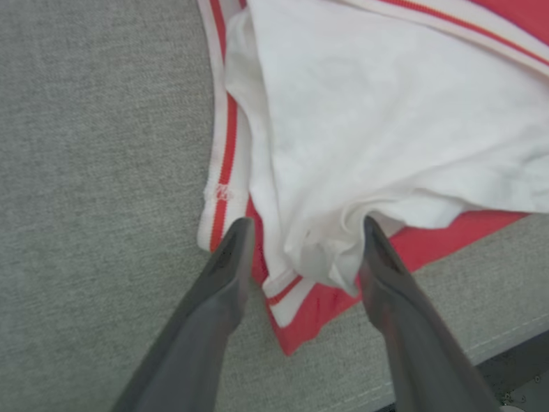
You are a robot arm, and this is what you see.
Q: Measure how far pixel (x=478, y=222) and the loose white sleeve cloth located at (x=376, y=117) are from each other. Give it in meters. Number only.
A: 0.063
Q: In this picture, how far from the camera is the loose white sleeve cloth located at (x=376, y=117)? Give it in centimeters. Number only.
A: 13.0
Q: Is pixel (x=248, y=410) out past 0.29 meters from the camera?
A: no
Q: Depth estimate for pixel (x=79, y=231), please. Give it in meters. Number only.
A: 0.109
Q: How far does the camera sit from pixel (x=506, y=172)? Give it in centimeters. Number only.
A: 13.8
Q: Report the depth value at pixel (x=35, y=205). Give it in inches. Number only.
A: 4.2
